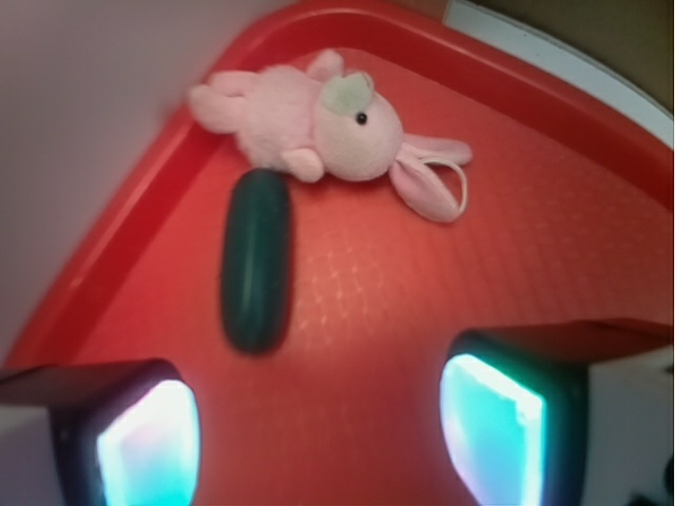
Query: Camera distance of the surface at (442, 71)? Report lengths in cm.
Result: 15.4 centimetres.
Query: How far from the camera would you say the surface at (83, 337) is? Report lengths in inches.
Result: 5.7 inches.
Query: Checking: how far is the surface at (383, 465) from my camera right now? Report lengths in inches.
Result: 5.0 inches.
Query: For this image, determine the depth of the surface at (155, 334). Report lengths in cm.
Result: 14.5 centimetres.
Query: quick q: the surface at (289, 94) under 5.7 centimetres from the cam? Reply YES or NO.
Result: NO.
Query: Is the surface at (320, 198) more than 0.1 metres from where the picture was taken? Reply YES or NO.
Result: YES.
